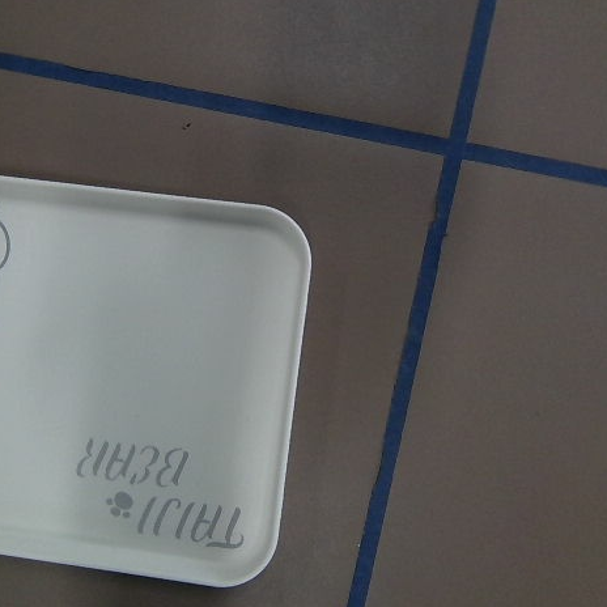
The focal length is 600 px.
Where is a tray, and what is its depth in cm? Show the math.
Position in the image: (63, 361)
Edge pixels: (29, 557), (72, 184)
Size in pixels = sqrt((72 - 29)^2 + (557 - 184)^2) = 375 px
Real size: about 22.5 cm
Distance = focal length * real size / size in pixels = 600 * 22.5 / 375 = 36.0 cm
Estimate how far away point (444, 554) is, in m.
0.36
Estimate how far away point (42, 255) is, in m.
0.37
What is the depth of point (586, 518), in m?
0.35
